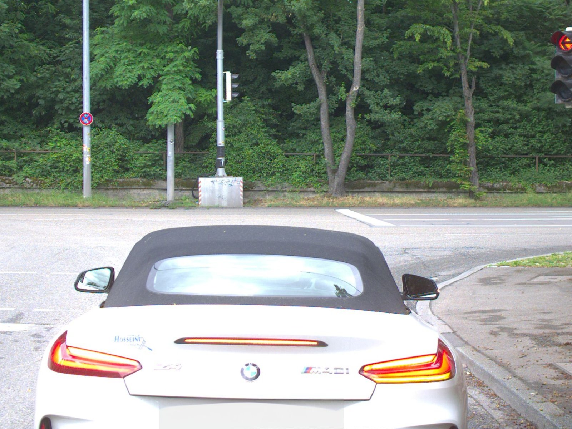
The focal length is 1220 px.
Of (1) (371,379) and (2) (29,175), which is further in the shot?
(2) (29,175)

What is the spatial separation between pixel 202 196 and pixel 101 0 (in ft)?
28.9

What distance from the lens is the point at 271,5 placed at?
40.9 m

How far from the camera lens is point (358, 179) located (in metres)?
41.1

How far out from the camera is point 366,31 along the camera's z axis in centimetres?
4047

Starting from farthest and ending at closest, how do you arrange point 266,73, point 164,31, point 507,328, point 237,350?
point 266,73, point 164,31, point 507,328, point 237,350

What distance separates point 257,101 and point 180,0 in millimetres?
4188

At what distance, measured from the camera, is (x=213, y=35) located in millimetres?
45033

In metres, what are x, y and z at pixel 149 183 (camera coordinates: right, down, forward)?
(-4.54, -1.00, 40.64)

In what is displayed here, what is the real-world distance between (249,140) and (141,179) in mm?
3855

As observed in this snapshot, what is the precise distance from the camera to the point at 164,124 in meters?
40.2

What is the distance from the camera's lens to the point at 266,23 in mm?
39888

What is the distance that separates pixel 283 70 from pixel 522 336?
34.7 m

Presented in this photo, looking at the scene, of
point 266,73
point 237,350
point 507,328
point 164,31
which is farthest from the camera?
point 266,73

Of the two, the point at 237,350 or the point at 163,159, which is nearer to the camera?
the point at 237,350

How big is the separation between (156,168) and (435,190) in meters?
9.34

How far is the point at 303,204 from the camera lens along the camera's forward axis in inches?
1545

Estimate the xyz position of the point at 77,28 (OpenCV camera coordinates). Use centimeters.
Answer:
(-891, -789, 5215)

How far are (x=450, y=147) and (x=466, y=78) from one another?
3.13 metres

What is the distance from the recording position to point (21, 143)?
40.9 meters

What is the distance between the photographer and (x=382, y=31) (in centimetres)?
4229

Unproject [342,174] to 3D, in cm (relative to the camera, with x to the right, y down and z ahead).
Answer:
(186, -131, 4030)

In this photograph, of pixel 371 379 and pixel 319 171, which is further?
pixel 319 171
